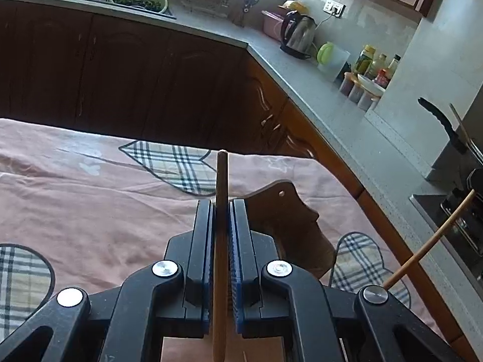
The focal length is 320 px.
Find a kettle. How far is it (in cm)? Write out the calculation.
Pixel: (298, 27)
Endpoints: (280, 29), (313, 38)
Size in pixels = √((313 − 280)² + (38 − 29)²) = 34 px
Actual size ≈ 18.0 cm
Depth = focal length × actual size ÷ size in pixels = 320 × 18.0 ÷ 34 = 169.4 cm
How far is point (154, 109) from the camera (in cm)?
144.9
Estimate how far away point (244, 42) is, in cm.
142.9
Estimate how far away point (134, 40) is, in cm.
125.4
